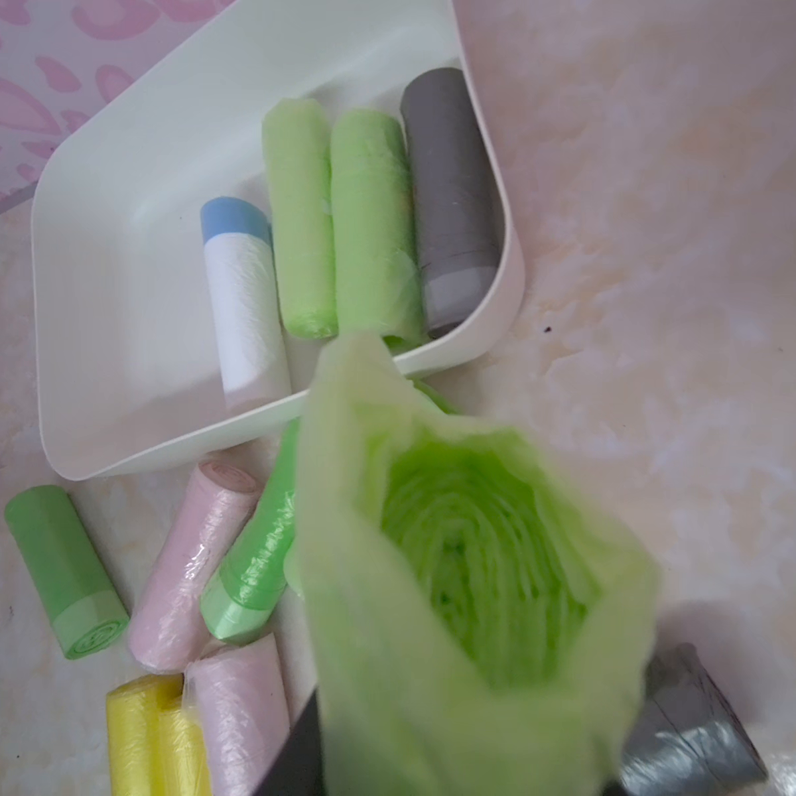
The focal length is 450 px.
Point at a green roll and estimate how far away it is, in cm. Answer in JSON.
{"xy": [85, 609], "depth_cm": 35.7}
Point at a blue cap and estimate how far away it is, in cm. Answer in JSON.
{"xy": [227, 213], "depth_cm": 31.7}
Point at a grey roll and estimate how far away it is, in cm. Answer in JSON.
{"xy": [456, 233], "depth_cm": 25.0}
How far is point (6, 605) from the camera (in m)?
0.456
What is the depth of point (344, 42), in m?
0.320
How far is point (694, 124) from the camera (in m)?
0.248
